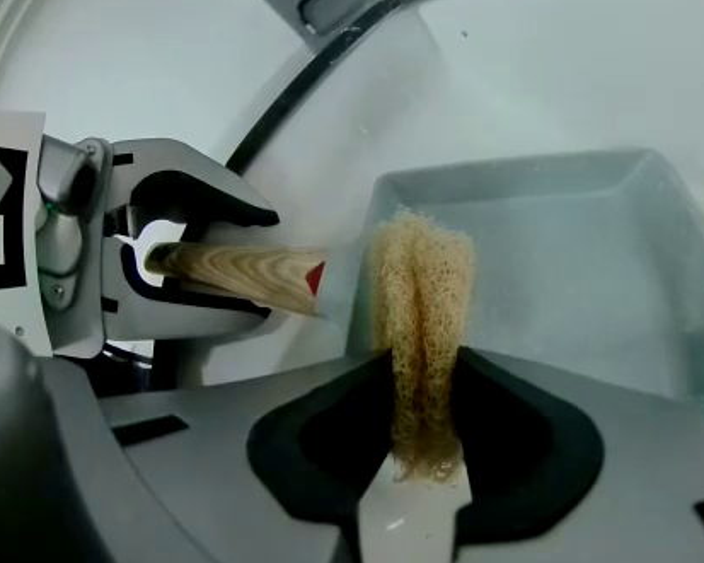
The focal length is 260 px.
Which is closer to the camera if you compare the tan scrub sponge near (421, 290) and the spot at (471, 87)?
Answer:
tan scrub sponge near (421, 290)
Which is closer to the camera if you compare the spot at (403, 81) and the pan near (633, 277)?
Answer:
pan near (633, 277)
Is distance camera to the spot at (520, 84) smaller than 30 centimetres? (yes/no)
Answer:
Yes.
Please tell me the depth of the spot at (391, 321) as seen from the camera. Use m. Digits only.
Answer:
0.100
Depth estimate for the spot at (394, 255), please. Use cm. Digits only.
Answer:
10.3
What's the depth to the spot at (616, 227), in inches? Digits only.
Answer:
4.1
